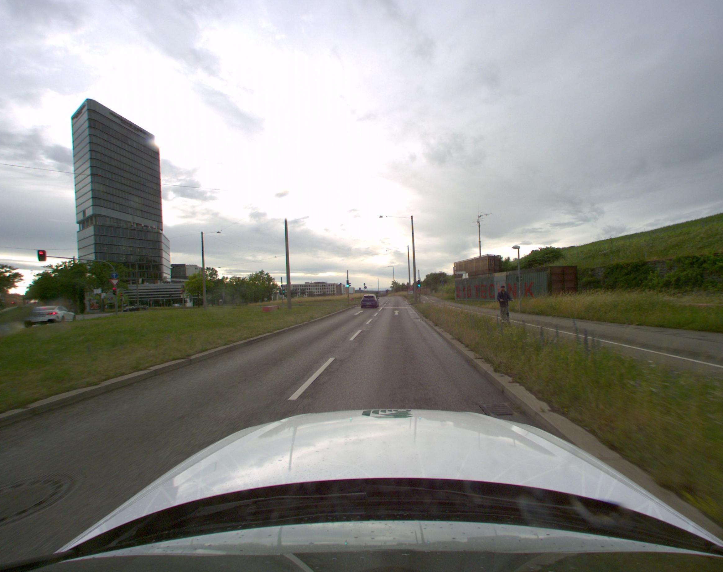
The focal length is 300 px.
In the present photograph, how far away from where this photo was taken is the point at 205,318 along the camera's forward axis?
17.5 meters

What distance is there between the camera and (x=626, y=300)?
12.1m

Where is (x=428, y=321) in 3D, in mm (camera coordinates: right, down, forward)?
(3611, 1865, 15743)

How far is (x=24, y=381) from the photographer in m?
5.11

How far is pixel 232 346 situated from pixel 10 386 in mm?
4445

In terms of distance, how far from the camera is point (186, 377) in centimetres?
580

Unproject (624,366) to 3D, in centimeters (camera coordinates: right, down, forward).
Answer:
(429, 130, 456)

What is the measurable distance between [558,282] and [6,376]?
2884cm

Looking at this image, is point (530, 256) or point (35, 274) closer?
point (530, 256)

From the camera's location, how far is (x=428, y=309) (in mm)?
20753

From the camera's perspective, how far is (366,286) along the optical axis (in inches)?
2701

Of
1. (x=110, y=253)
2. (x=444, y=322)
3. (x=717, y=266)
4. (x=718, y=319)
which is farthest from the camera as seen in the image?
(x=110, y=253)

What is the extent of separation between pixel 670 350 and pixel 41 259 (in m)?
44.6

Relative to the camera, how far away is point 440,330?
1145cm

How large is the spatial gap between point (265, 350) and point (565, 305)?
14.9 meters

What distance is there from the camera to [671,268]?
18.3m

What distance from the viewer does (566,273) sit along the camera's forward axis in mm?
23735

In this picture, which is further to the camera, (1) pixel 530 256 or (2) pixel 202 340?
(1) pixel 530 256

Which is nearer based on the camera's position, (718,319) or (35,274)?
(718,319)

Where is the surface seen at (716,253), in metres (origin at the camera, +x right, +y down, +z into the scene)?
(20.54, -1.87, 15.95)

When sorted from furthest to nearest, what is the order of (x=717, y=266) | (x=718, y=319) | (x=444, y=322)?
(x=717, y=266) → (x=444, y=322) → (x=718, y=319)

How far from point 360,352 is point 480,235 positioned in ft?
120

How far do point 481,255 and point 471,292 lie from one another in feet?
16.7
